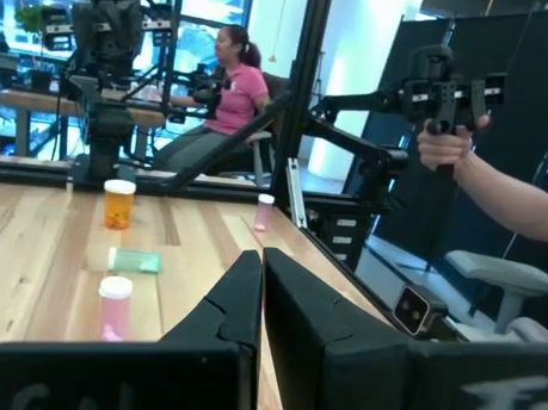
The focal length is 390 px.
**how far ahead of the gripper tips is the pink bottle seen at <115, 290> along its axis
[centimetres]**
18.7 cm

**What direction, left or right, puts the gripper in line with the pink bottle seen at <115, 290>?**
Left

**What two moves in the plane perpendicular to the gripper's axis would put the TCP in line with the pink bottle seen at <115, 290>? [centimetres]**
10.4 cm left; 13.1 cm down

